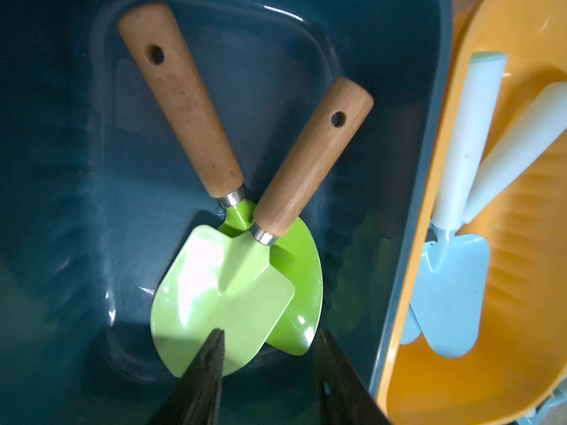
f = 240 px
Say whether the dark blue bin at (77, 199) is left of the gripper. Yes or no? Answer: yes
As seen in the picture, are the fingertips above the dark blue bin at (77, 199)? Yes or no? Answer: no
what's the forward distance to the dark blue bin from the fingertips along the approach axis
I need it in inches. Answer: 1.8
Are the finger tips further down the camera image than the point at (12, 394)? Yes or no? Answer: no
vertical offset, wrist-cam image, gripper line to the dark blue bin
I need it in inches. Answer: up: 1.4
